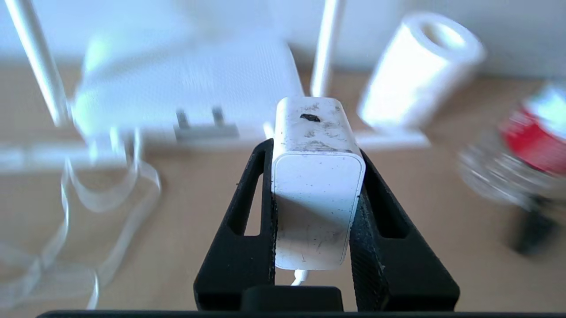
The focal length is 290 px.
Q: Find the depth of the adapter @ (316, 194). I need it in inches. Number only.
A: 3.8
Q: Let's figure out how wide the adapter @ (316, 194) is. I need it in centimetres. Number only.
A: 3.0
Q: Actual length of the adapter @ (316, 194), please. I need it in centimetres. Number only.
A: 7.2
